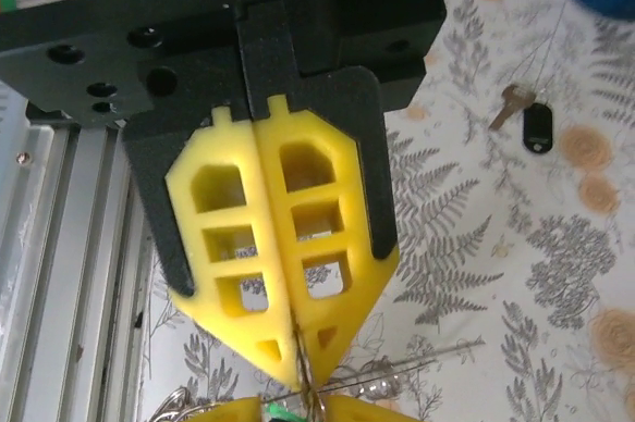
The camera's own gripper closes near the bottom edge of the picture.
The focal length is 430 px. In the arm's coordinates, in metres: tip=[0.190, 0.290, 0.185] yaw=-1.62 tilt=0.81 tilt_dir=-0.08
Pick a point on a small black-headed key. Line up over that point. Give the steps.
Small black-headed key: at (535, 127)
Where the gripper would land: (283, 418)
Offset right in the image ≈ 0.196 m
Offset up in the image ≈ 0.207 m
Image right, in the arm's axes = (cos(yaw), sin(yaw)) = (cos(-1.62), sin(-1.62)) = (-0.049, -0.999)
Image up, in the arm's axes = (-sin(yaw), cos(yaw)) = (0.999, -0.049)
Move = offset right * image right + offset up * image up = 0.196 * (-0.049, -0.999) + 0.207 * (0.999, -0.049) = (0.197, -0.206) m
Goal = tip + move = (0.190, 0.290) + (0.197, -0.206) = (0.387, 0.084) m
Distance to move = sqrt(0.197^2 + (-0.206)^2) = 0.285 m
Lined up to begin with (within 0.02 m)? 0.285 >= 0.02, so no
